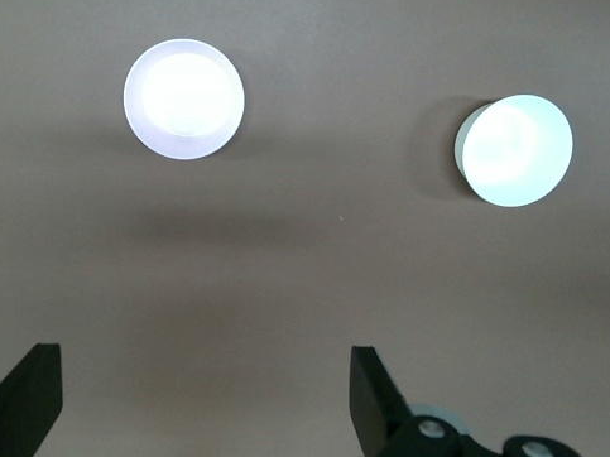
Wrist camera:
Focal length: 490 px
Input: Can you estimate how wide the white bowl seen at (515, 149) actually is?
Output: 0.128 m
Input: In three-dimensional space, how far apart are the pink bowl seen at (185, 99) and the white bowl seen at (515, 149)?
Output: 0.373 m
Input: the pink bowl seen at (185, 99), width
Output: 0.128 m
